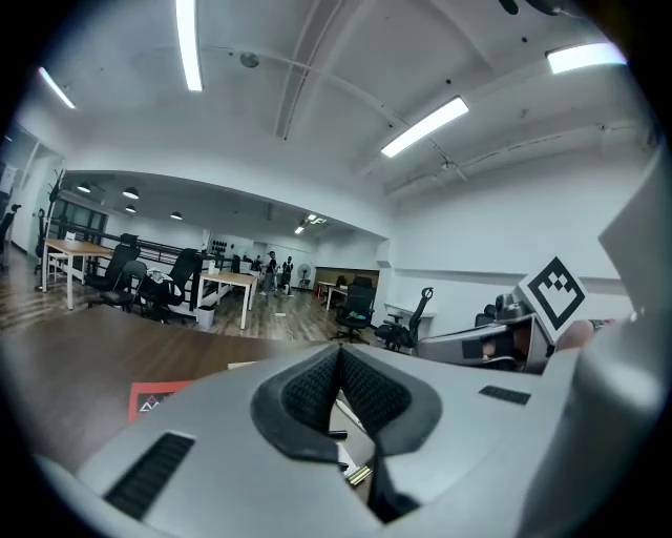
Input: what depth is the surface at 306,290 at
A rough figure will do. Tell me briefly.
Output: The surface at 306,290 has a depth from the camera of 19 ft.
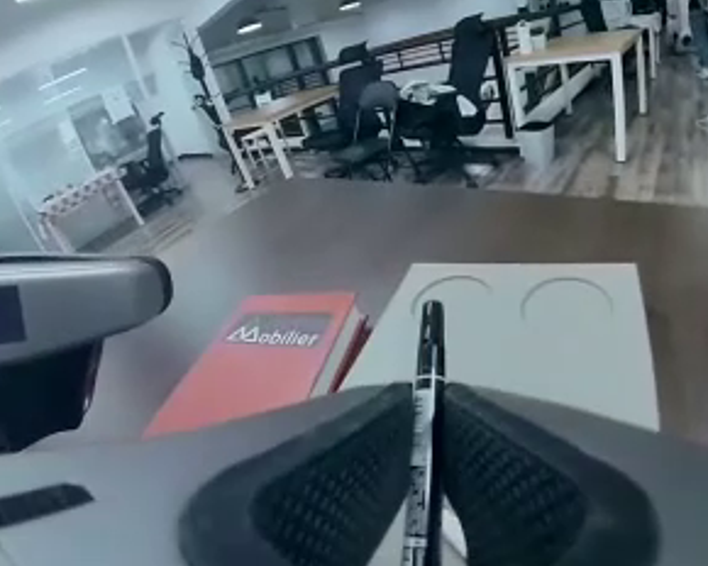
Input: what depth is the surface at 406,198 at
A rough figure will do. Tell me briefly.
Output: The surface at 406,198 has a depth from the camera of 2 ft.
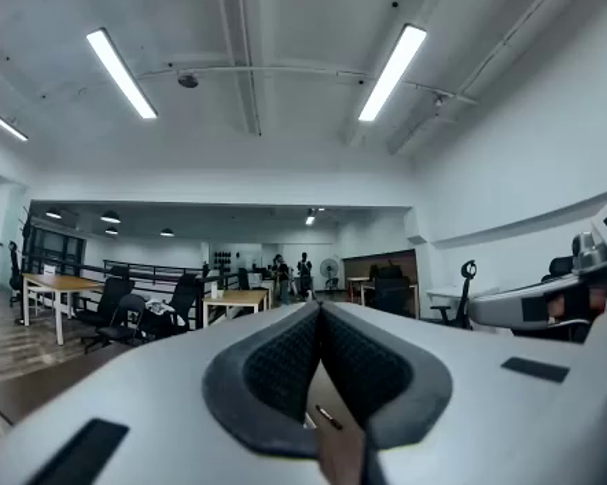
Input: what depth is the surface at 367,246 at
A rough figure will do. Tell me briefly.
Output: The surface at 367,246 has a depth from the camera of 17 ft.
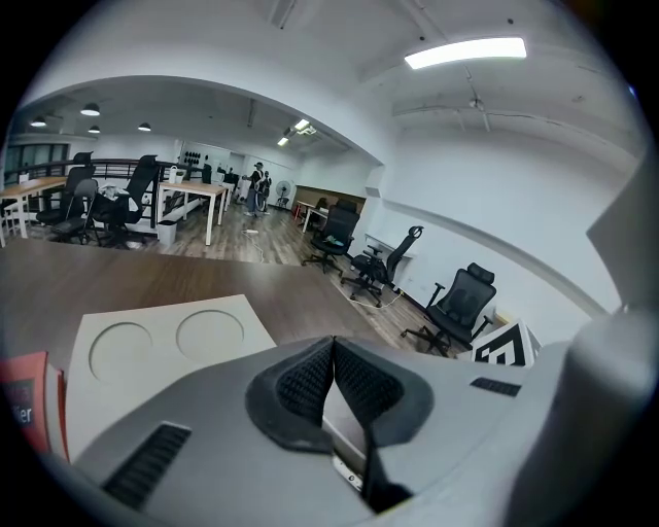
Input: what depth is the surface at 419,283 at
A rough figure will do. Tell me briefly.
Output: The surface at 419,283 has a depth from the camera of 7 ft.
